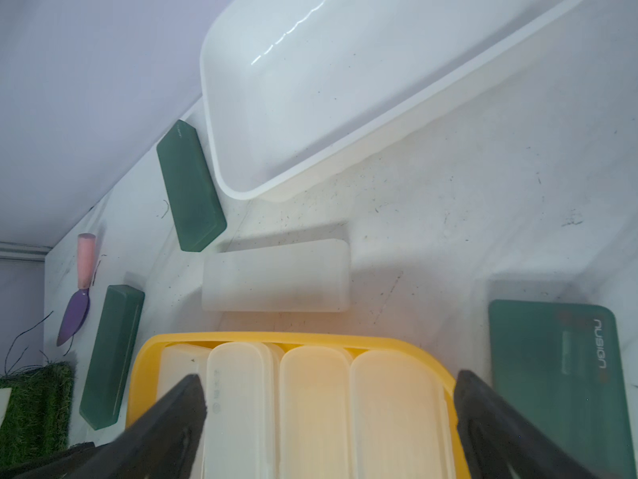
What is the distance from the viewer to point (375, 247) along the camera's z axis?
272mm

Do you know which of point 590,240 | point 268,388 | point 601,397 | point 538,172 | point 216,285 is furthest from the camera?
point 216,285

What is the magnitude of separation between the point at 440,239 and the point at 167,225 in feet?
1.36

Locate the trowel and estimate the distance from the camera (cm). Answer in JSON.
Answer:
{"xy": [75, 314], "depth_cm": 54.1}

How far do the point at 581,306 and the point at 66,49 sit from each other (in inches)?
24.68

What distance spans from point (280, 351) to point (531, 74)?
1.082 feet

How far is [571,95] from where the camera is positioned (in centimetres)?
20.9

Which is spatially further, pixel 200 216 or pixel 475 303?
pixel 200 216

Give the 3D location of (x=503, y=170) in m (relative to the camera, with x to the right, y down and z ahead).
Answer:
(0.159, -0.055, 0.225)

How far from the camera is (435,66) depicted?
0.863 feet

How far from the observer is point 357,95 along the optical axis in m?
0.30

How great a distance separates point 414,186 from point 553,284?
0.429ft

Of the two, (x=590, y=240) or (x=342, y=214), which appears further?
(x=342, y=214)

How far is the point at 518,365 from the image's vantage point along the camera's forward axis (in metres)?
0.18

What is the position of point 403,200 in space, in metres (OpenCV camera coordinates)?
(0.084, -0.036, 0.264)

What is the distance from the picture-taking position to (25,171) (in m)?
0.51

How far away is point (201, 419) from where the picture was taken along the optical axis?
97mm

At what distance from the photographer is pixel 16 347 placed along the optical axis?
1.959 feet
